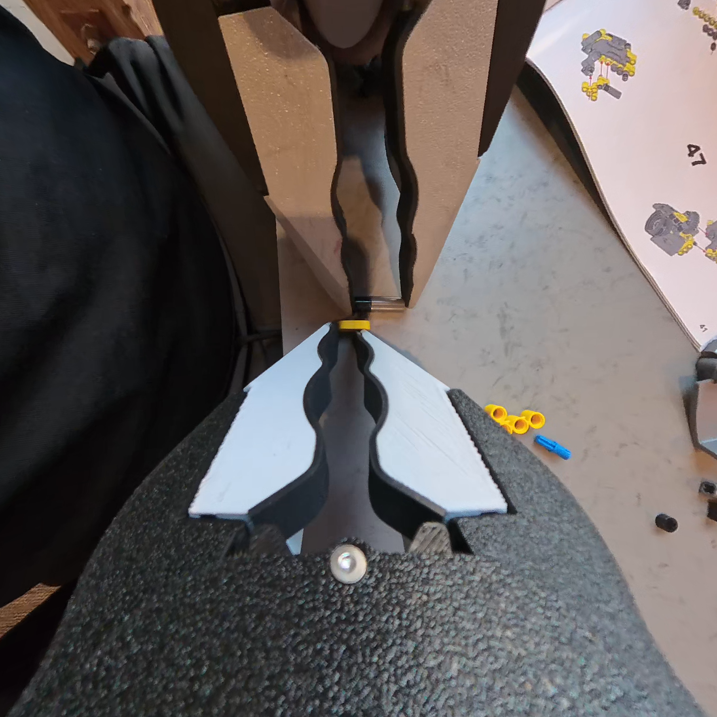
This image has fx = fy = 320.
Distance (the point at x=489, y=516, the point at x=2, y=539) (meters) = 0.197
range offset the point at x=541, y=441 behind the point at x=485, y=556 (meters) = 0.099
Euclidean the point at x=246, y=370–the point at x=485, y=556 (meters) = 0.212
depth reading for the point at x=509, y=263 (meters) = 0.160
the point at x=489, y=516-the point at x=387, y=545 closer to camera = point at x=489, y=516
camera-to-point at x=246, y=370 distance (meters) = 0.238
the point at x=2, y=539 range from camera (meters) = 0.133
